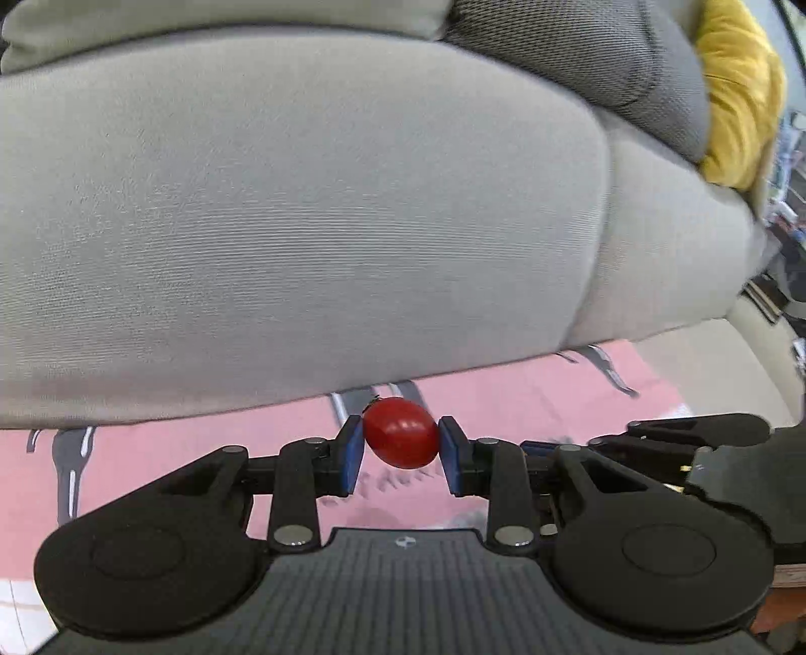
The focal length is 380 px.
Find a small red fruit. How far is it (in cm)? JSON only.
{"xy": [401, 433], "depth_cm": 13.9}
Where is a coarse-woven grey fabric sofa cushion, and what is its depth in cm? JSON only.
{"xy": [351, 210], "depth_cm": 25.5}
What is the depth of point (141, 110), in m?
0.165
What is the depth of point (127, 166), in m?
0.175
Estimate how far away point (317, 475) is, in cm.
9.7
